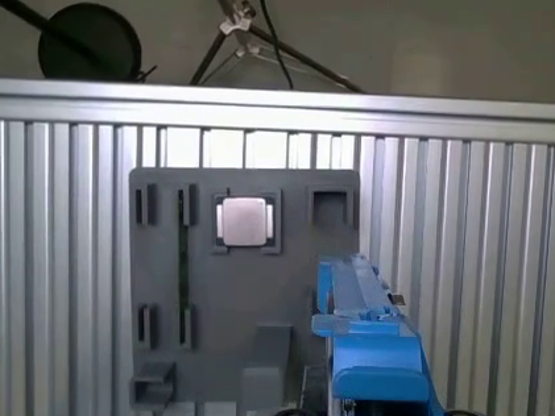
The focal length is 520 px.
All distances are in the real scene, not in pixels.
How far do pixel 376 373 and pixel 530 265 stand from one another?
0.422 meters

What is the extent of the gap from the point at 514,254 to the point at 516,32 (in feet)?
3.301

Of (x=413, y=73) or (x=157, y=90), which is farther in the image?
(x=413, y=73)

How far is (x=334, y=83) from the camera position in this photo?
1.266 m

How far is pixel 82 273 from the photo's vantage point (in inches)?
19.18

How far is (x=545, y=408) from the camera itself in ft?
1.540

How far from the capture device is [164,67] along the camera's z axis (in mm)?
1321

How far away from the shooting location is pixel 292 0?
1294 millimetres

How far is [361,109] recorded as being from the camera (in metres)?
0.475

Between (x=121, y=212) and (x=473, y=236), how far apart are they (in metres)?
0.324

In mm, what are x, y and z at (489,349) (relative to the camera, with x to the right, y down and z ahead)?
(200, 134, 472)

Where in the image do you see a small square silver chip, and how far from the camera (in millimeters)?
(244, 223), 463 millimeters

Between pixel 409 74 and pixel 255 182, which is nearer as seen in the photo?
pixel 255 182

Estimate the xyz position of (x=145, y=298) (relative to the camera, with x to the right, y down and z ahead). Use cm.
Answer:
(-11.8, 8.2, 47.9)

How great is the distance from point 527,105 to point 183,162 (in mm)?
321

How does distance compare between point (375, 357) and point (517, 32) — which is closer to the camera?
point (375, 357)

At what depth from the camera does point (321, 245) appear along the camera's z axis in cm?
47.1

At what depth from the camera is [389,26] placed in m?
1.285
